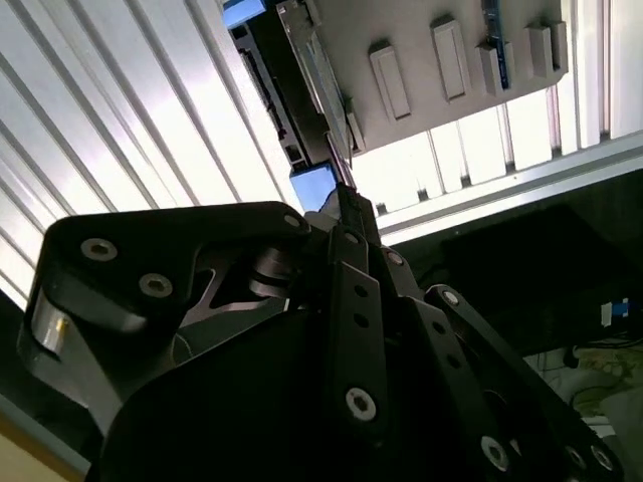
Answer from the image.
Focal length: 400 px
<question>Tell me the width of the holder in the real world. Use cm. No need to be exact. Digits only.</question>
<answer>2</answer>
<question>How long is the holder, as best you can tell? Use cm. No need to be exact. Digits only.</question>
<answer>5</answer>
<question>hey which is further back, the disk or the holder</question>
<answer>holder</answer>
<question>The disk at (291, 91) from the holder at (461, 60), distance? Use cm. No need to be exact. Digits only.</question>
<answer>18</answer>
